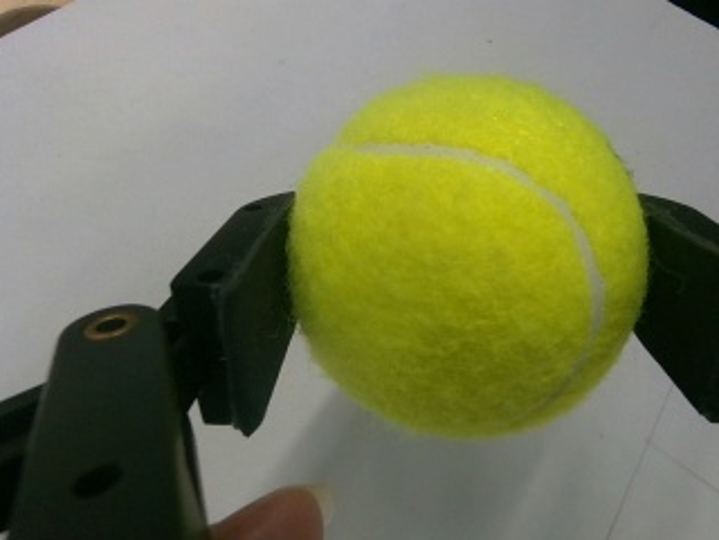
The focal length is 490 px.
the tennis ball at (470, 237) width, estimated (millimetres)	66
